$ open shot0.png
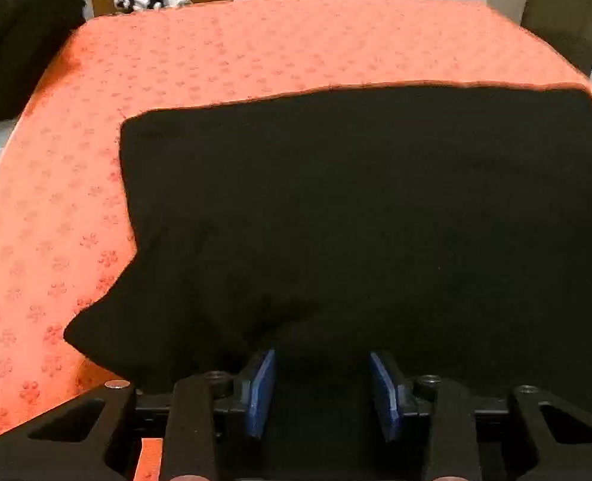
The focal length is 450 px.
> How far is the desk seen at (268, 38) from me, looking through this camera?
447 millimeters.
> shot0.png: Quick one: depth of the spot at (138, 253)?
213 millimeters.
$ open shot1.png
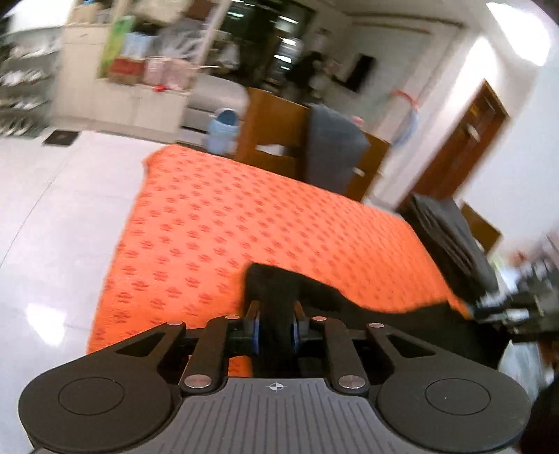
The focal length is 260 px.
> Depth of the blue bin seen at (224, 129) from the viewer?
1934 millimeters.
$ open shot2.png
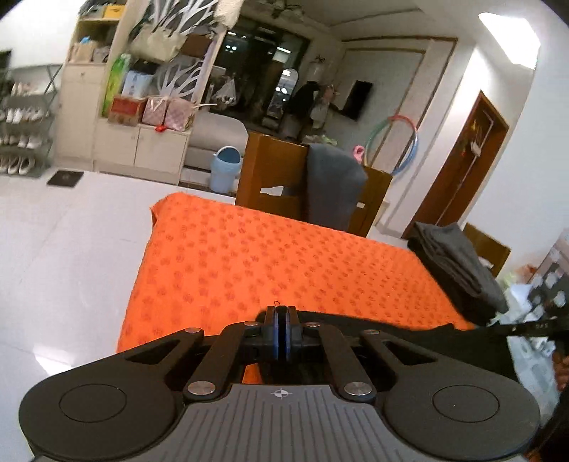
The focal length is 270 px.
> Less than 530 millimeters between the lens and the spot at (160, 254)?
Yes.
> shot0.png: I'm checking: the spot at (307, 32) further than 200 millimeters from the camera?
Yes.
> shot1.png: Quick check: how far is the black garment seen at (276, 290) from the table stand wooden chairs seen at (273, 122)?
359 millimeters.
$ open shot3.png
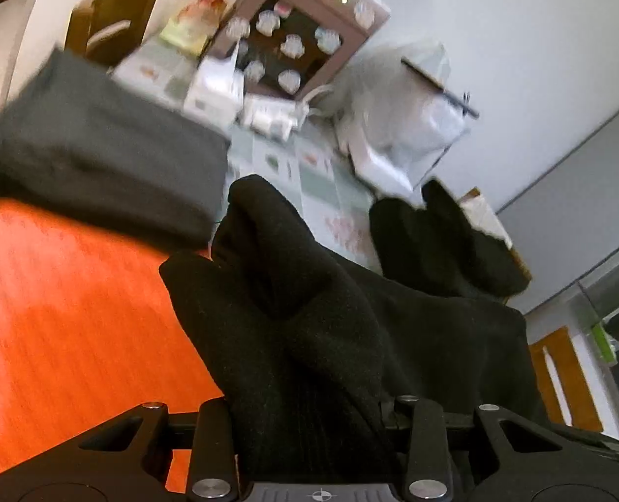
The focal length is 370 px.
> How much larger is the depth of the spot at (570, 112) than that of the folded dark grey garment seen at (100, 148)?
826 millimeters.
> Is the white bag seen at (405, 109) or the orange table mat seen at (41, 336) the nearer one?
The orange table mat.
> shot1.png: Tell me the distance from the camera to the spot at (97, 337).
147 millimeters.
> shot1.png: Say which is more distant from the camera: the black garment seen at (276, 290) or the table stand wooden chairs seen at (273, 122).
The table stand wooden chairs.
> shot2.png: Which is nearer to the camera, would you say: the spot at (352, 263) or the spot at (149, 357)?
The spot at (149, 357).
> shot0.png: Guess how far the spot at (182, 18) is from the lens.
500 millimeters.
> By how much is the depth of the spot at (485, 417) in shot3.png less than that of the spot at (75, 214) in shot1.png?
972 millimeters.
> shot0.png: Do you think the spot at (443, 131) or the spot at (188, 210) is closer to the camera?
The spot at (188, 210).
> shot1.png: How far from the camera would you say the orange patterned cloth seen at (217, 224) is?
289 millimeters.
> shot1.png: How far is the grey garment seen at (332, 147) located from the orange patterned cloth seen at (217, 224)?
351 millimeters.
